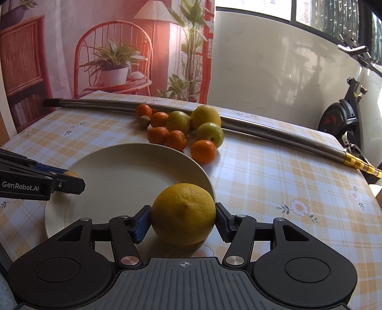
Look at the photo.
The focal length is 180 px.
How far away does the large yellow citrus located at (184, 213) sit from the point where this was shot?

About 0.110 m.

What's the length of the vector from the surface at (95, 230) to the large yellow citrus located at (184, 213)?

About 0.055 m apart.

Taking 0.062 m as the threshold, is the surface at (95, 230) beyond it from the camera? Write 1 for yes and 0 for no.

1

Is the surface at (133, 255) set back farther from the camera than the surface at (101, 130)? Write 1 for yes and 0 for no.

0

